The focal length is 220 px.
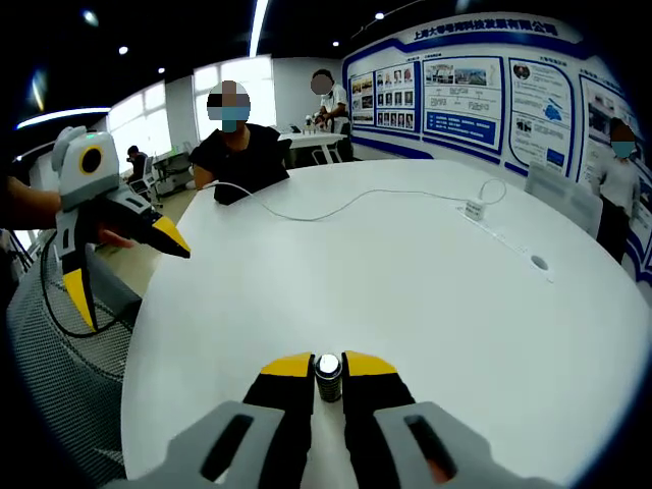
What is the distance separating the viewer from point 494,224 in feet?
1.11

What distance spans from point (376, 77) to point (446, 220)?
3.70m

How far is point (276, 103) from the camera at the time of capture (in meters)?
3.50

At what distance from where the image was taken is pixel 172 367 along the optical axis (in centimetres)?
14.0

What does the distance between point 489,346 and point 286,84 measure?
485.6 centimetres

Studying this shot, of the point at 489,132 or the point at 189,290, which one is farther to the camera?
the point at 489,132

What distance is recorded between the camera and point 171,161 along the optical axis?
321.7 cm

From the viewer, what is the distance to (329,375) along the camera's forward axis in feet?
0.32

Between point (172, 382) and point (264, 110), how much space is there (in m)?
4.66

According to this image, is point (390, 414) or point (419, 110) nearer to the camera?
point (390, 414)

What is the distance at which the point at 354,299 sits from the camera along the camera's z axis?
0.704 feet

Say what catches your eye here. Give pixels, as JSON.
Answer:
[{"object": "dark spring", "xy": [327, 382]}]

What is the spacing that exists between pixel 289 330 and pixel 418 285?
145 millimetres

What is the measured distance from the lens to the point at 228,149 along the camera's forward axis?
0.58 meters

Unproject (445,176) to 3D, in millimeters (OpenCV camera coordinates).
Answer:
(387, -252, 611)

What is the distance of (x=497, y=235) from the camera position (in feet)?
1.00

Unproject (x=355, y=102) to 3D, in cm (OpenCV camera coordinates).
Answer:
(50.4, -300.4, 352.5)

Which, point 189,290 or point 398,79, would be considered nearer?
point 189,290
